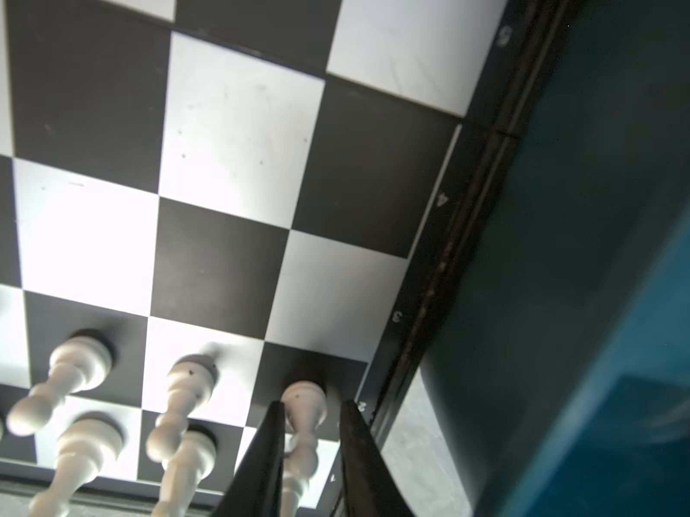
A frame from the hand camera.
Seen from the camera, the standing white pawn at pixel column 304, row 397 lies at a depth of 94 millimetres.
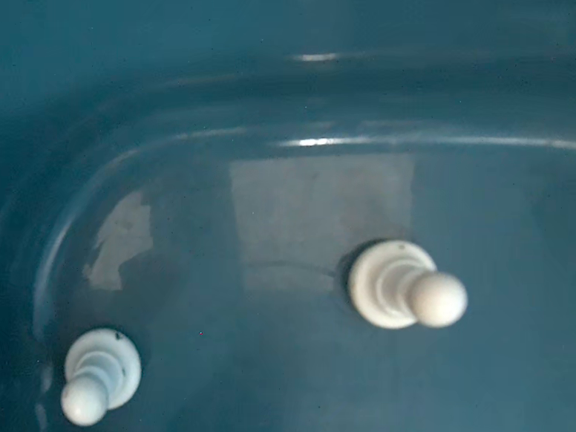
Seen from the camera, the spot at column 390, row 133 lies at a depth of 105 millimetres.
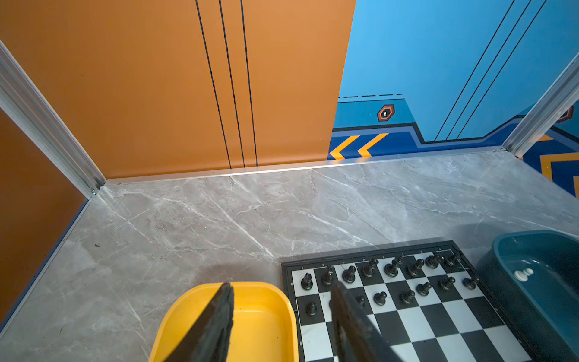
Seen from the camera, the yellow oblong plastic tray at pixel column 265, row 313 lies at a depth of 300 millimetres.
